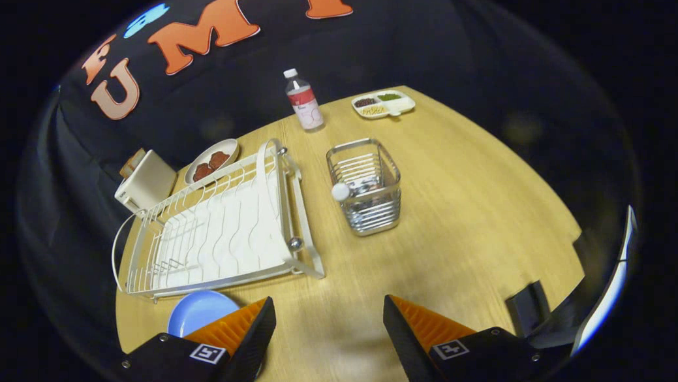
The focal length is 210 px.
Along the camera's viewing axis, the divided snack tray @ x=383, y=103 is 51.4cm out.
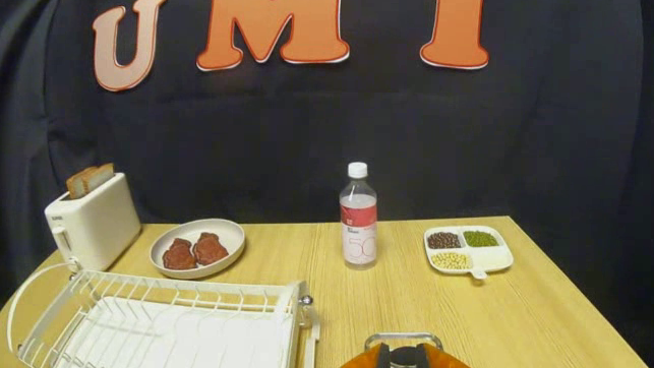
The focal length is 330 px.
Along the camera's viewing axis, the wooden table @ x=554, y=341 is 30.8cm out.
